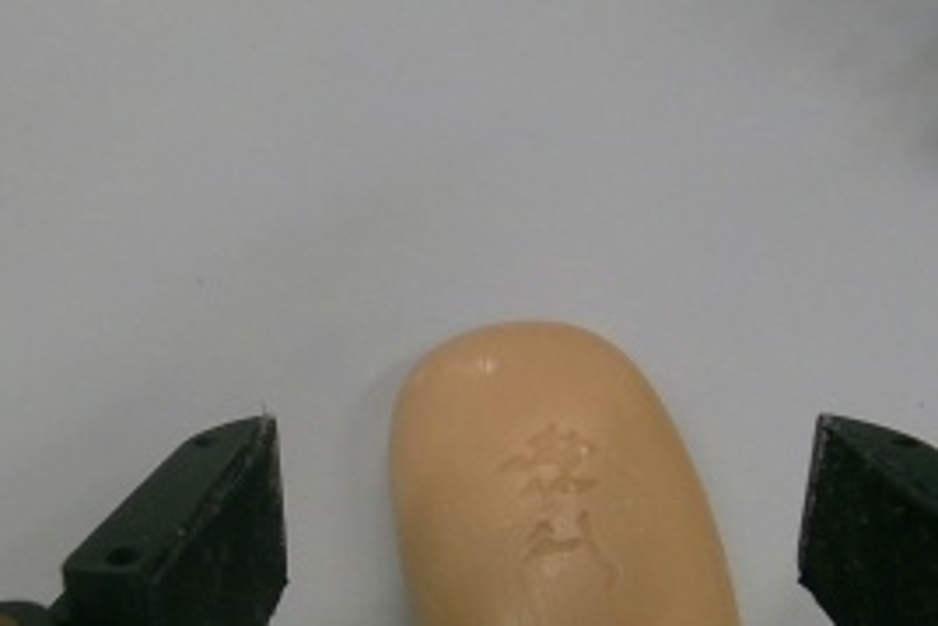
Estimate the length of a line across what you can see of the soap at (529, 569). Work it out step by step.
Actual span ≈ 5.6 cm
Opposite edges: (412, 596), (716, 528)
Span in pixels = √((716 - 412)² + (596 - 528)²) = 312 px
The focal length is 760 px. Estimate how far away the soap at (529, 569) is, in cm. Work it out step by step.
Depth = focal length × actual span / span in pixels = 760 × 5.6 / 312 = 13.6 cm
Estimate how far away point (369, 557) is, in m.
0.15
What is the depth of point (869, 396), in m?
0.17
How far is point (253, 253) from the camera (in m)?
0.19
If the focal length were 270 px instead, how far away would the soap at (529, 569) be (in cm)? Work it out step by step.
Depth = focal length × actual span / span in pixels = 270 × 5.6 / 312 = 4.8 cm
